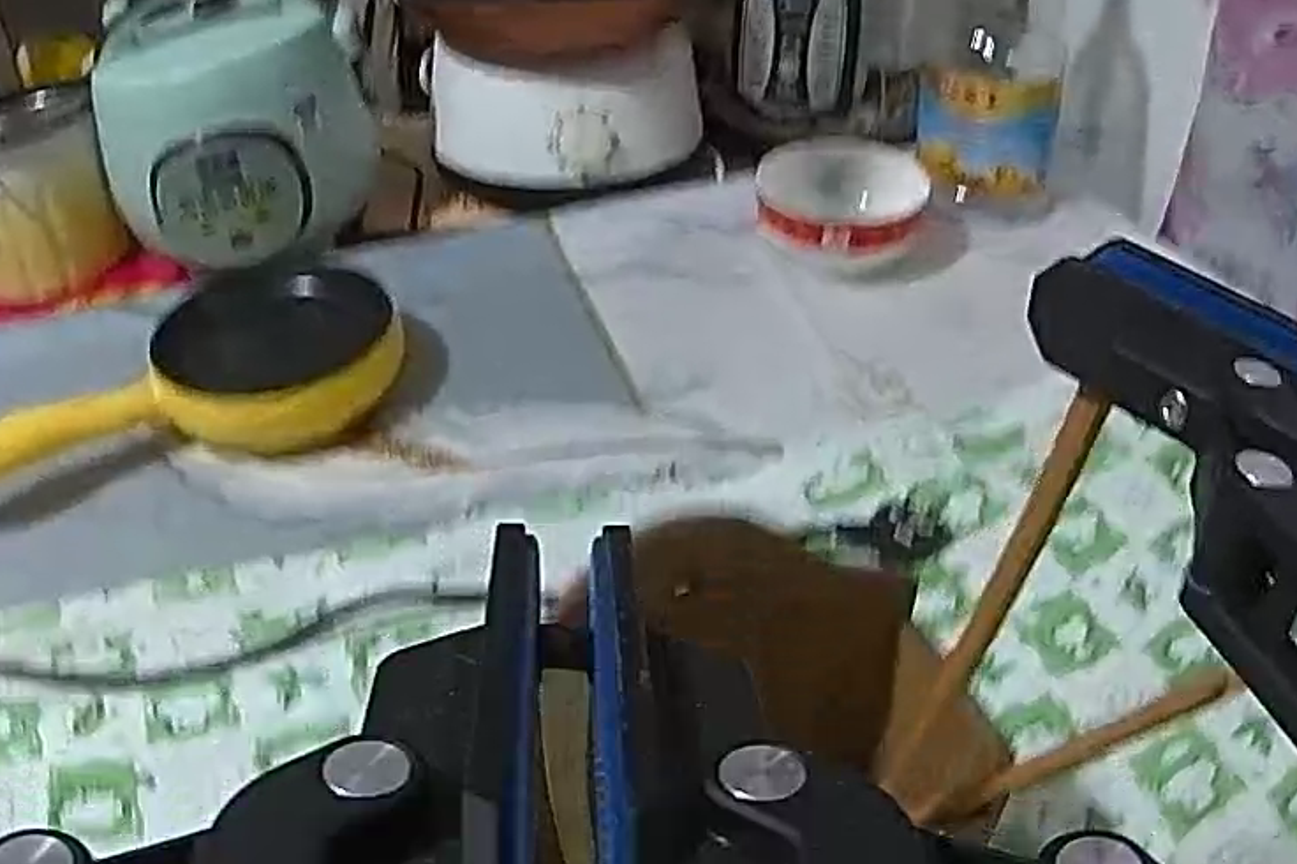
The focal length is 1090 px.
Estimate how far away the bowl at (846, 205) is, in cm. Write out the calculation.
Physical span ≈ 11.4 cm
Edge pixels: (755, 184), (921, 221)
Apparent span = √((921 - 755)² + (221 - 184)²) = 170 px
Depth = focal length · physical span / apparent span = 1090 · 11.4 / 170 = 73.1 cm
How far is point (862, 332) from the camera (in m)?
0.660
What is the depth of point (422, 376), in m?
0.655
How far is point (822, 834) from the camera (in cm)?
7.1
